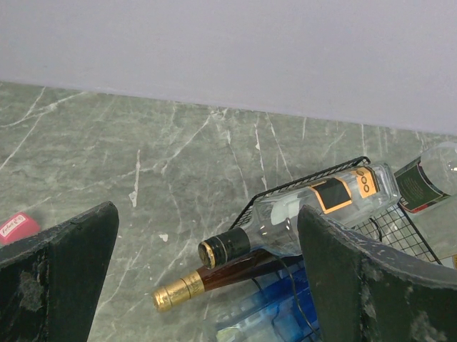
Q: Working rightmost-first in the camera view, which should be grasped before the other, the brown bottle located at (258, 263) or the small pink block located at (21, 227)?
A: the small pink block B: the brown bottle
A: B: the brown bottle
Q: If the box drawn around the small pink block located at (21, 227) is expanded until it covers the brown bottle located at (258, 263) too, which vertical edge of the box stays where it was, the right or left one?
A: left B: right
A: A: left
